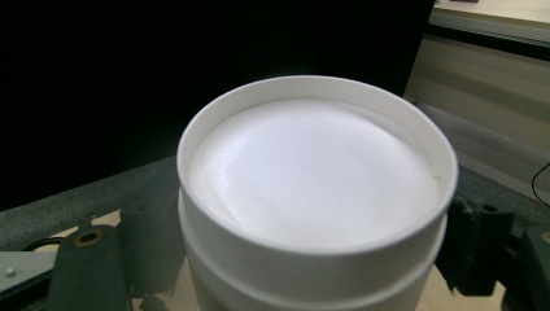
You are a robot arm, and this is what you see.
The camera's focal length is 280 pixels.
Operator: If I'm looking through this camera, how far away is point 267,21? I need it in metres. Number only.
Robot: 1.03
Operator: Now determine: point 493,207 or point 409,56, which is farther from the camera?
Robot: point 409,56
Operator: Compute the depth of point 484,147 in camera coordinates. I need it in metres. Number only.
Robot: 1.66
Operator: Range to point 457,77? I need it in metres. Number only.
Robot: 1.42
Operator: Estimate how far point 484,147 lies from point 267,21 in the physical scene. I need it in metres. Number only.
Robot: 1.49
